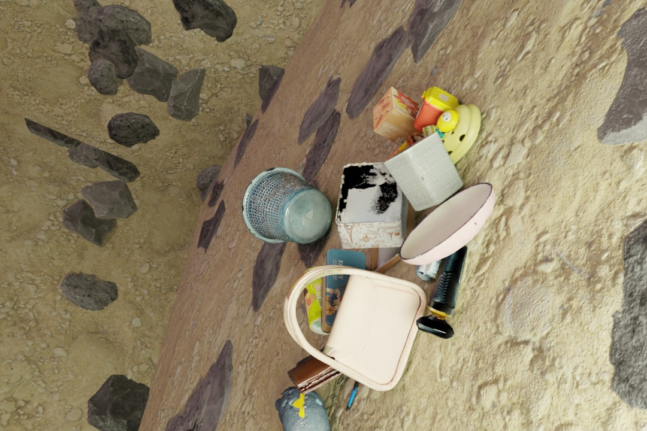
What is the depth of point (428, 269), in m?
0.940
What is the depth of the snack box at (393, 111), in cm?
127.2
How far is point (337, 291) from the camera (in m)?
1.105
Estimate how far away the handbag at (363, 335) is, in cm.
92.7
